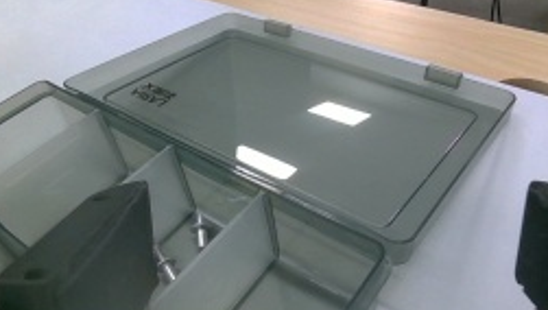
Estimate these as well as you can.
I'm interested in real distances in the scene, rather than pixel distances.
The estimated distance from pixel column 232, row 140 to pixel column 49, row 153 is 86 mm.
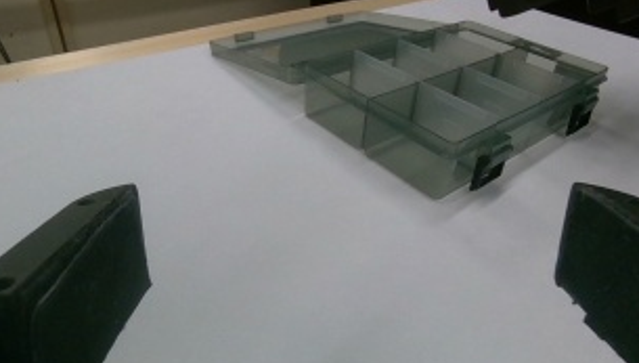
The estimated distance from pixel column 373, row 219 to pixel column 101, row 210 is 191 mm.
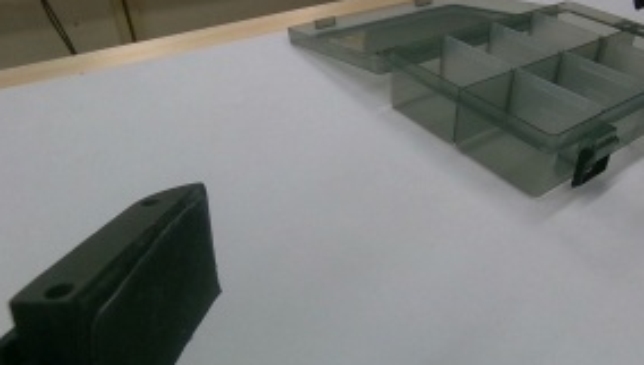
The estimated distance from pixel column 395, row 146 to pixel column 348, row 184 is 47 mm.
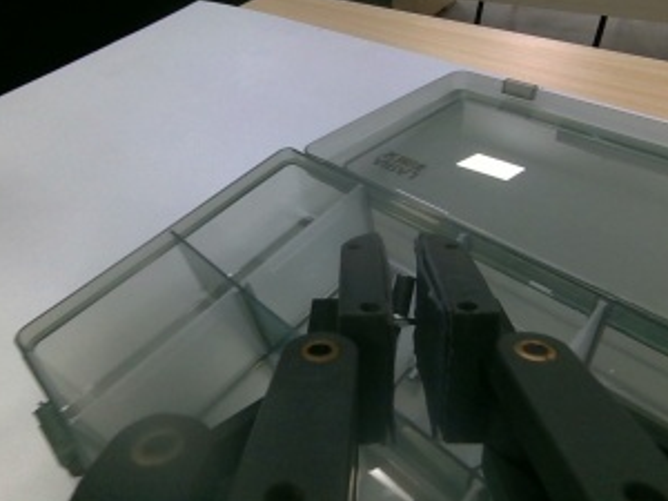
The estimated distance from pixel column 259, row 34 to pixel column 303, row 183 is 256 mm.
